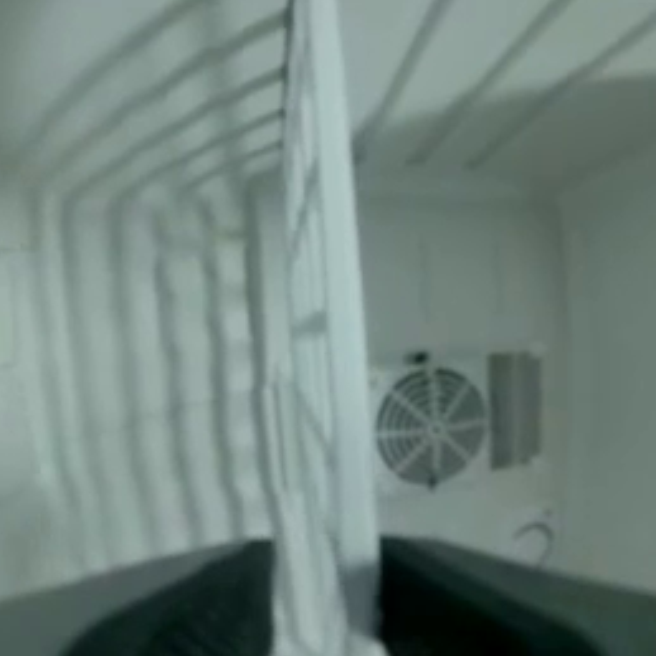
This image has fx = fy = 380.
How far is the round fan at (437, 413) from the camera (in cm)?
26.0
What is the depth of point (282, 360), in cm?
23.6
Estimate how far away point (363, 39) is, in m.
0.12
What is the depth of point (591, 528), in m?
0.24
